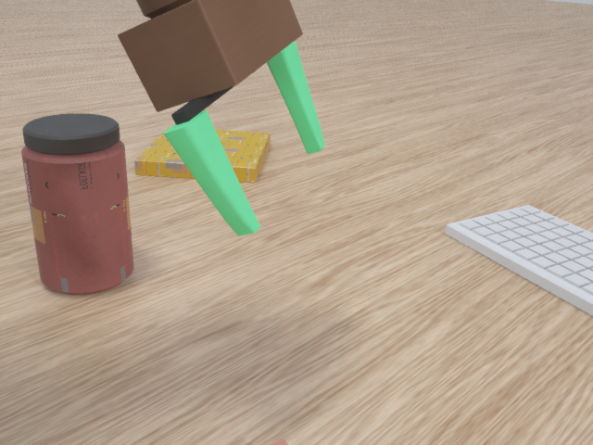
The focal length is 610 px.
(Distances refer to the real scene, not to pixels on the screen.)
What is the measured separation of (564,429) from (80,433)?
0.310 metres

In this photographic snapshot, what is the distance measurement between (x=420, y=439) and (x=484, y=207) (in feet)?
1.381

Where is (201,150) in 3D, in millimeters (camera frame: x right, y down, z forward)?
(-46, -35, 297)

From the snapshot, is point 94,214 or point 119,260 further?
point 119,260

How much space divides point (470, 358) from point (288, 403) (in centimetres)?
14.9

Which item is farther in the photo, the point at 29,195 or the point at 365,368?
the point at 29,195

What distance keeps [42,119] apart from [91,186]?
0.259 feet

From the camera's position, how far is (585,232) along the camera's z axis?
2.122 feet

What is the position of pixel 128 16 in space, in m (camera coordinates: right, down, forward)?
(-0.675, -0.828, 2.448)

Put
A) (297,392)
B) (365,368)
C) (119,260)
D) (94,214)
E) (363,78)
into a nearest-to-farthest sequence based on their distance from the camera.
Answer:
(297,392) → (365,368) → (94,214) → (119,260) → (363,78)

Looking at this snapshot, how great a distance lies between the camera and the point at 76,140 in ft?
1.529

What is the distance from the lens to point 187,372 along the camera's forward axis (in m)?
0.435

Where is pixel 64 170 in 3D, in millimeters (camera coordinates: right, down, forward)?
(-179, -40, 470)

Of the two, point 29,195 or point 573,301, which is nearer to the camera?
point 29,195

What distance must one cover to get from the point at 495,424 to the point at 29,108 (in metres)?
0.965

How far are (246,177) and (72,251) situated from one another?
0.320 metres

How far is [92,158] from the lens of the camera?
476 mm

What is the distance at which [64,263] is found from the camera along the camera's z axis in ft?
1.650

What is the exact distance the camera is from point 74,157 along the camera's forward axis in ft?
1.546

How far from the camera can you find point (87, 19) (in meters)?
2.307

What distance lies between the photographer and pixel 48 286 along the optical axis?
1.707 feet

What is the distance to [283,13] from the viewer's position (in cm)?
34.8

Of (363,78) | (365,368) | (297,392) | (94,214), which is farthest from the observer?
(363,78)
